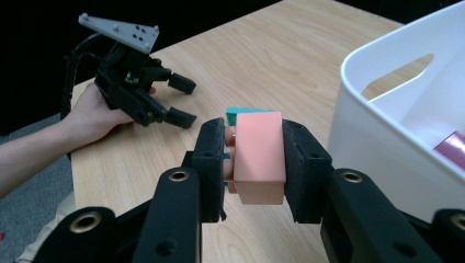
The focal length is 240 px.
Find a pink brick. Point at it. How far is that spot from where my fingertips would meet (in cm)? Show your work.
Where the fingertips would meet: at (250, 145), depth ≈ 11.2 cm
Pink brick: at (258, 157), depth ≈ 9.7 cm
Forward = object depth - fingertip depth = 9.7 - 11.2 = -1.5 cm
Right of the fingertips ≈ 0.2 cm
Down from the fingertips ≈ 0.4 cm
Distance = √(forward² + right² + down²) = √((-1.5)² + 0.2² + 0.4²) = 1.6 cm
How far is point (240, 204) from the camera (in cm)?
25.6
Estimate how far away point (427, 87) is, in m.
0.235
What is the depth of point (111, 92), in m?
0.290
